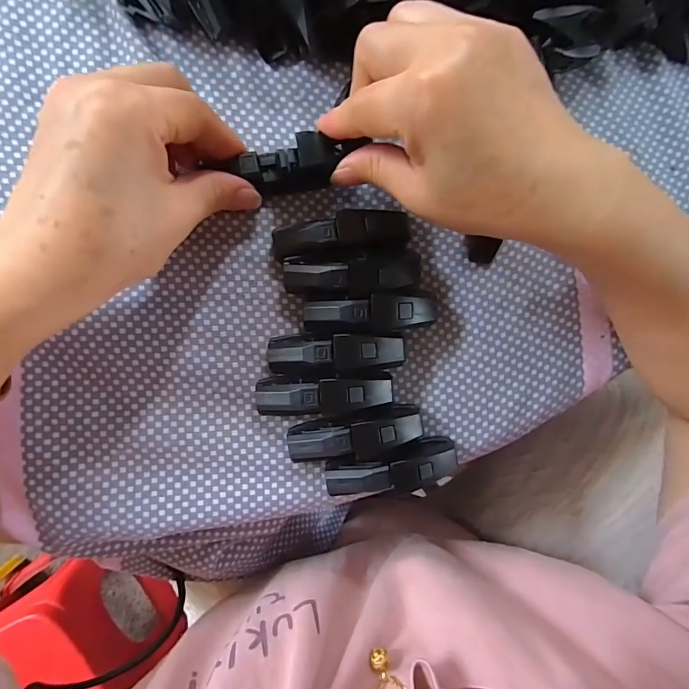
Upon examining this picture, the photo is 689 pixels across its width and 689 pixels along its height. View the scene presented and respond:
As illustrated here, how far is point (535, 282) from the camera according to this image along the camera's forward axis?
0.24 m

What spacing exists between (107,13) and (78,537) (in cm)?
27.6

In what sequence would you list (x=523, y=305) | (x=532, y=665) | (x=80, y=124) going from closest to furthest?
(x=80, y=124) < (x=532, y=665) < (x=523, y=305)

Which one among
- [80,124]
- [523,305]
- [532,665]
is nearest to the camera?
[80,124]

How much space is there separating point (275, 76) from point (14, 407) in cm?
22.2

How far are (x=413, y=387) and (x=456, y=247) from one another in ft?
0.27

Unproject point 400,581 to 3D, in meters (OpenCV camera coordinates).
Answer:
(0.036, 0.154, 0.267)

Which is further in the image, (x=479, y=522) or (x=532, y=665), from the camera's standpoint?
(x=479, y=522)

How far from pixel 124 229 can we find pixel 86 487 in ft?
0.46

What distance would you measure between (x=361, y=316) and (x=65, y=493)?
0.584ft

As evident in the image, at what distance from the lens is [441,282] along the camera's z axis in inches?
9.43

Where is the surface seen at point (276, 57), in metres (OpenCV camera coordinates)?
(-0.037, -0.156, 0.230)

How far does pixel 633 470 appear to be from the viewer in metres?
0.33

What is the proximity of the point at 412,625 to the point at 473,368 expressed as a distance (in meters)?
0.16

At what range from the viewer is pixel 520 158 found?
6.11 inches

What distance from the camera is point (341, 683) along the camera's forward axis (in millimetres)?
206

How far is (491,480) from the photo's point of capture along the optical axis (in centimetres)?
42.6

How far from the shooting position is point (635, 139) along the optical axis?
0.828 ft

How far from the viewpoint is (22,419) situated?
0.21 meters

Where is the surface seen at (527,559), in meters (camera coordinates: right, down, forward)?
(0.126, 0.149, 0.286)

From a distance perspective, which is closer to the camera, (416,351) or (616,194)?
(616,194)

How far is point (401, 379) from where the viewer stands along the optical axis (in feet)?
0.77

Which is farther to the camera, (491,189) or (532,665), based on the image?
(532,665)
